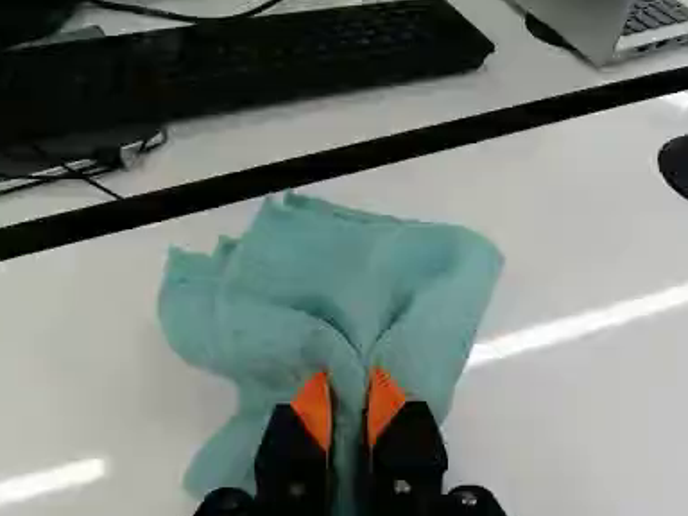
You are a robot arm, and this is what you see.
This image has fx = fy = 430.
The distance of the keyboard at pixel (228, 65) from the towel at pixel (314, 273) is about 25.7cm.
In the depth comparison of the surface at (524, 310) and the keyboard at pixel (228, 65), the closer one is the surface at (524, 310).
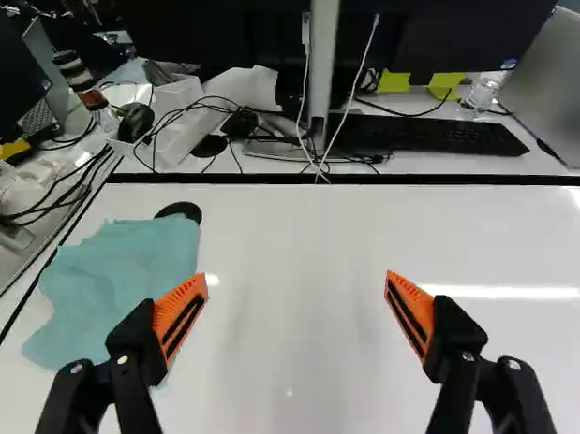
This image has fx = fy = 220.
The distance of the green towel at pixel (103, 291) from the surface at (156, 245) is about 8.9cm.
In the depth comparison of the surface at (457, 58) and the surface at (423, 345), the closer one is the surface at (423, 345).
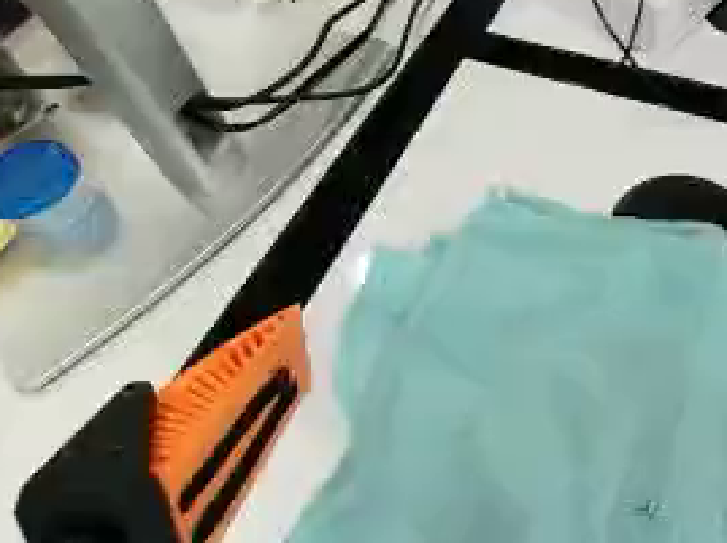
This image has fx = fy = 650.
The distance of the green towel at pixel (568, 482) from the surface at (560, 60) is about 27.7cm.
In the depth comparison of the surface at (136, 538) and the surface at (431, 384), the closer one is the surface at (136, 538).
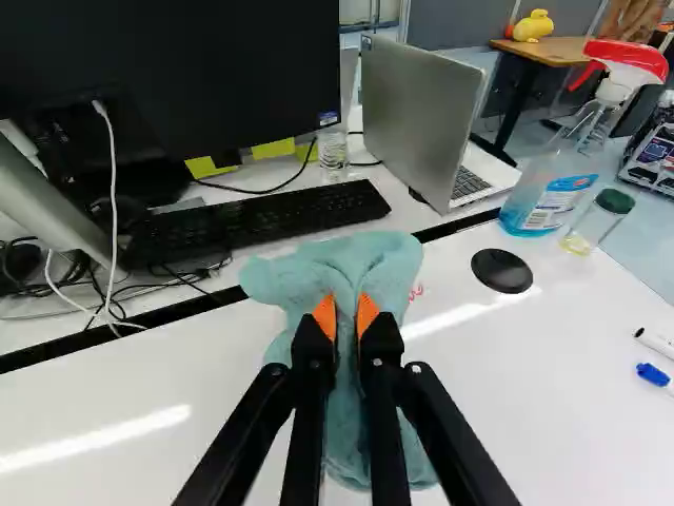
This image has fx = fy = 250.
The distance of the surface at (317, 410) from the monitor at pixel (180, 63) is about 39.1cm.
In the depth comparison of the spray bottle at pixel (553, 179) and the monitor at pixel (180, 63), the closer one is the monitor.
